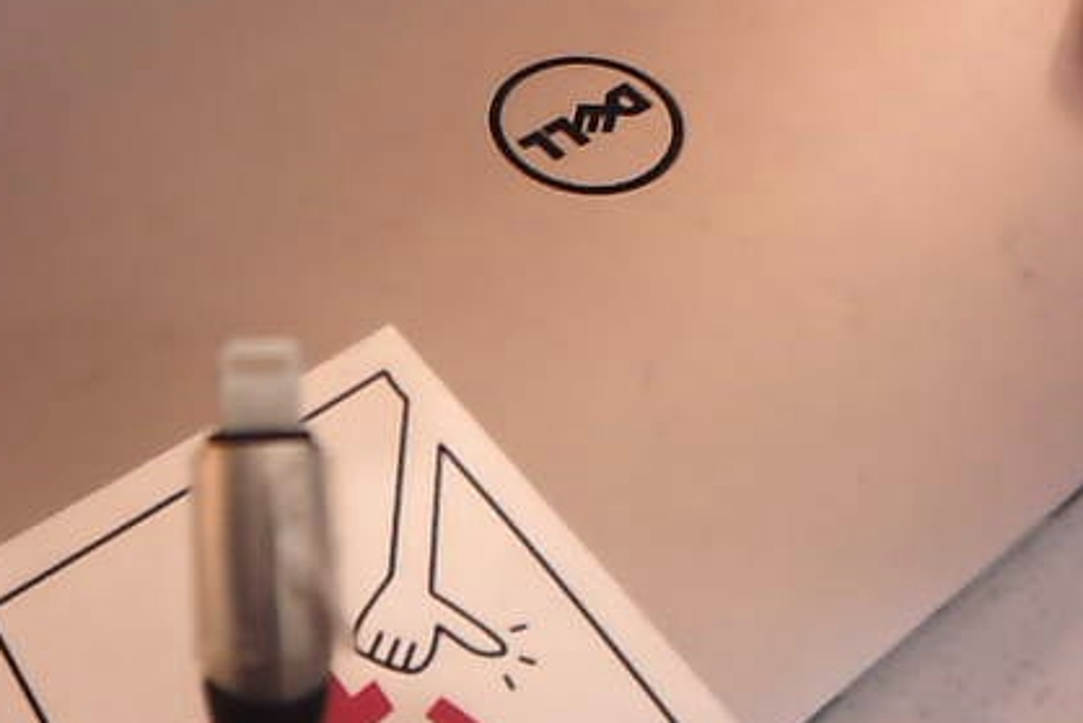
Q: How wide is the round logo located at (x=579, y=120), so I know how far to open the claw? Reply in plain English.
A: Best guess: 4.0 cm.
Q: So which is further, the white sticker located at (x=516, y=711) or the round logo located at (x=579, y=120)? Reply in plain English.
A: The round logo lies farther out.
